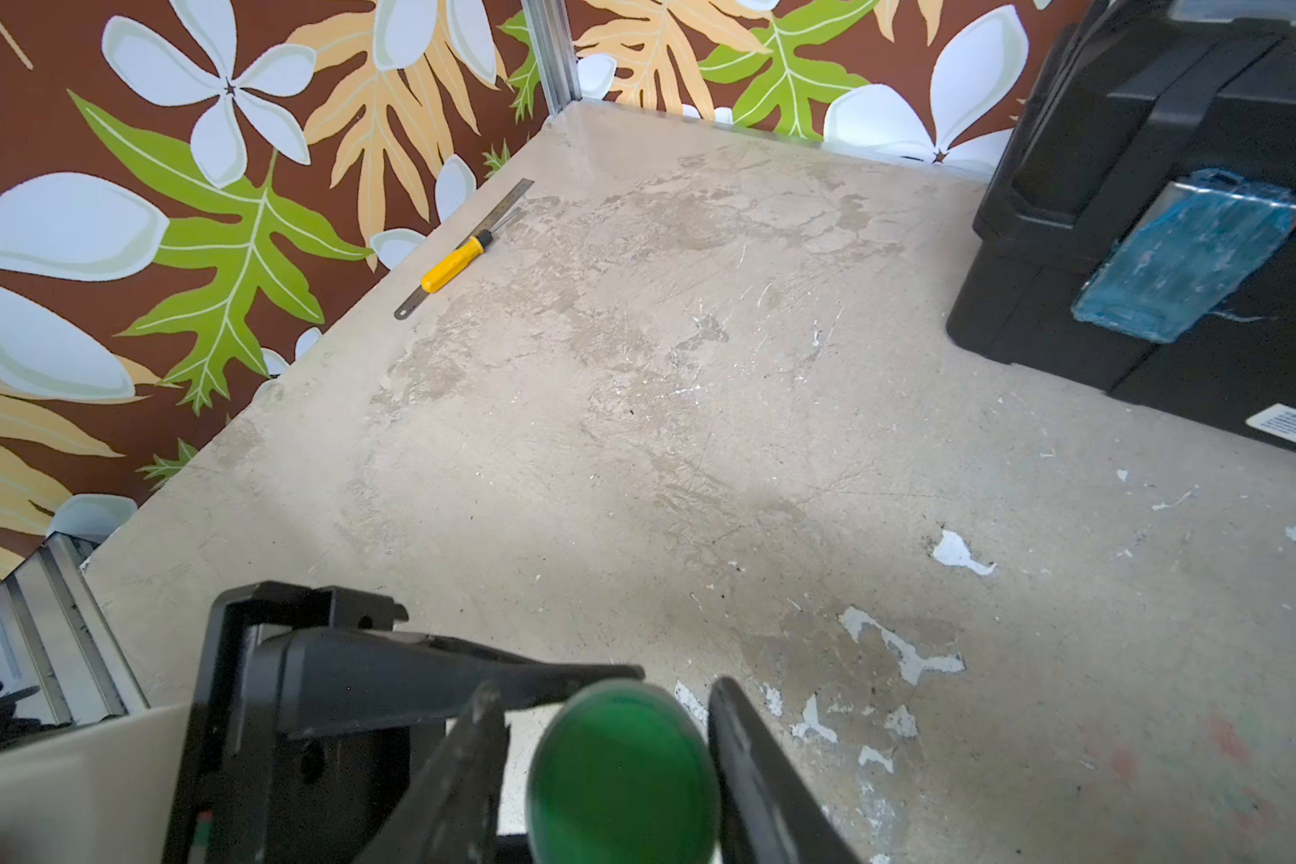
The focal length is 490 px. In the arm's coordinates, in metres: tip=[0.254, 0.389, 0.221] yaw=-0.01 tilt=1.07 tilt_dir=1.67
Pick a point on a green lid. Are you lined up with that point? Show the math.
Green lid: at (625, 771)
Spot straight below the gripper: (605, 708)
Offset right in the picture ≈ 0.006 m
Offset up in the picture ≈ -0.010 m
Picture right, in the arm's axes = (cos(yaw), sin(yaw)) = (cos(-0.01), sin(-0.01)) = (1.000, -0.010)
Picture up, in the arm's axes = (-sin(yaw), cos(yaw)) = (0.010, 1.000)
Move = offset right * picture right + offset up * picture up = 0.006 * (1.000, -0.010) + (-0.010) * (0.010, 1.000) = (0.006, -0.010) m
Target = tip + move = (0.254, 0.389) + (0.006, -0.010) = (0.260, 0.379) m
Distance to move = sqrt(0.006^2 + (-0.010)^2) = 0.012 m
Lined up (within 0.02 m)? 0.012 < 0.02, so yes
